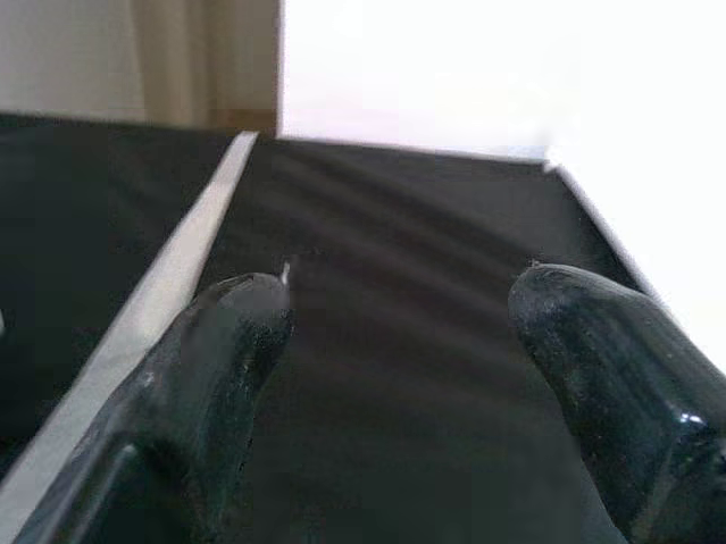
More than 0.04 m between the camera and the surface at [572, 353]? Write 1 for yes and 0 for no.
1
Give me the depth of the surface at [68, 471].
around 0.055 m
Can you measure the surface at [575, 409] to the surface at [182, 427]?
around 0.060 m
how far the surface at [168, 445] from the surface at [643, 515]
around 0.063 m
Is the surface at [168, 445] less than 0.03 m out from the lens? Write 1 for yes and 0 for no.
0
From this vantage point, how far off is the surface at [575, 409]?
around 0.075 m
